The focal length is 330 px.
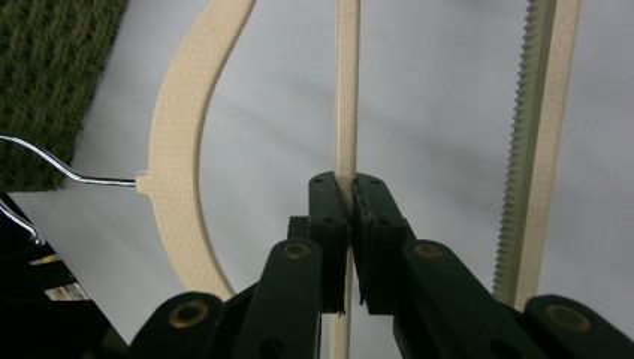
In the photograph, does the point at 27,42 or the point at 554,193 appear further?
the point at 27,42

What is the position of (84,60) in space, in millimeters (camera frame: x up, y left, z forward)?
(89, 175, 243)

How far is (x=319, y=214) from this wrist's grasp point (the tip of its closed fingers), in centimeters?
3.4

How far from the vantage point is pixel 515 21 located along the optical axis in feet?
0.45

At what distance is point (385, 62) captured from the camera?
0.16m

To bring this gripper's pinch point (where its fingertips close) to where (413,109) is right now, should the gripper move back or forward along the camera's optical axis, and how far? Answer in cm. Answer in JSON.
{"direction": "forward", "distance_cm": 4.3}

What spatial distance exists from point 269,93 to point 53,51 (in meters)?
0.17

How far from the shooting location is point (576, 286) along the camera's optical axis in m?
0.13

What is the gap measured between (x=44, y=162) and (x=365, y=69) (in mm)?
268

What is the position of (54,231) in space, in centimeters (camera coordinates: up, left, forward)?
(-4.7, 23.6, 29.1)

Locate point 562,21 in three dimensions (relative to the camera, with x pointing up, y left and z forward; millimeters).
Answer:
(37, -58, 76)

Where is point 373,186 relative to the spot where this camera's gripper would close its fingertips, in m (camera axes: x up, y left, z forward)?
(0.005, -0.007, -0.019)

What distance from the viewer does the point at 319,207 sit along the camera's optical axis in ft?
0.27

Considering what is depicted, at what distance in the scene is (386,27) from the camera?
0.16m

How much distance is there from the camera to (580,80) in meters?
0.13

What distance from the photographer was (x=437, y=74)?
151 millimetres

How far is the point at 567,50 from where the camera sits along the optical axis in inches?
3.01

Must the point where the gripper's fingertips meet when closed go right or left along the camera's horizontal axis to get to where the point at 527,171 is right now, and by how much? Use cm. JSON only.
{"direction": "right", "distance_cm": 4.4}

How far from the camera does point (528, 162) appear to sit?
0.267 feet

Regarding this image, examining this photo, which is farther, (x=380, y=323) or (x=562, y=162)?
(x=380, y=323)

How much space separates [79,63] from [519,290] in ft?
0.99

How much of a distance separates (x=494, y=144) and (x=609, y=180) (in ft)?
0.14

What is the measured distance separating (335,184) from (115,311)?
0.25m

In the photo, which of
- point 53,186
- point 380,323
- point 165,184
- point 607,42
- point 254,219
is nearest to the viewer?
point 165,184

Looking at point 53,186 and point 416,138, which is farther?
point 53,186

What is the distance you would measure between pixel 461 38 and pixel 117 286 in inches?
11.27

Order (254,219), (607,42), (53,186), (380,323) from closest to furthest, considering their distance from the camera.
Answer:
(607,42)
(380,323)
(254,219)
(53,186)
